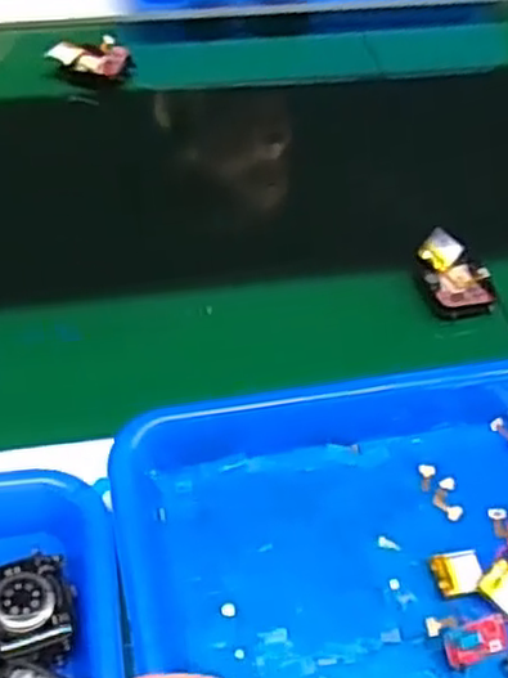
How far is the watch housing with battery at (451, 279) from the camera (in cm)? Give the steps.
Edge pixels: (445, 230), (445, 319)
Actual size: about 5.1 cm
Size in pixels = 319 - 230 = 89 px
Focal length: about 880 px
Depth = focal length * actual size / size in pixels = 880 * 5.1 / 89 = 50.4 cm
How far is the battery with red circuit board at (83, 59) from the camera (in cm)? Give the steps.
Edge pixels: (46, 53), (132, 66)
Actual size: about 6.2 cm
Size in pixels = sqrt((132 - 46)^2 + (66 - 53)^2) = 87 px
Depth = focal length * actual size / size in pixels = 880 * 6.2 / 87 = 62.7 cm
